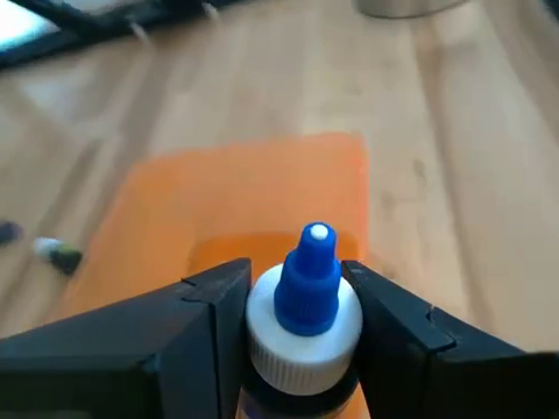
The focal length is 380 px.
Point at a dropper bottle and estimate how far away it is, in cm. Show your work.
Pixel: (310, 311)
Edge pixels: (246, 318), (359, 325)
Apparent size = √((359 - 246)² + (325 - 318)²) = 113 px
Physical size ≈ 2.5 cm
Depth = focal length · physical size / apparent size = 380 · 2.5 / 113 = 8.4 cm
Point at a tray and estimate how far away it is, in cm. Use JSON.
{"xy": [224, 210], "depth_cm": 26.1}
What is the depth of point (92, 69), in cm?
49.1
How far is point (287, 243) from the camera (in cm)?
22.6
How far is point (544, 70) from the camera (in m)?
0.244
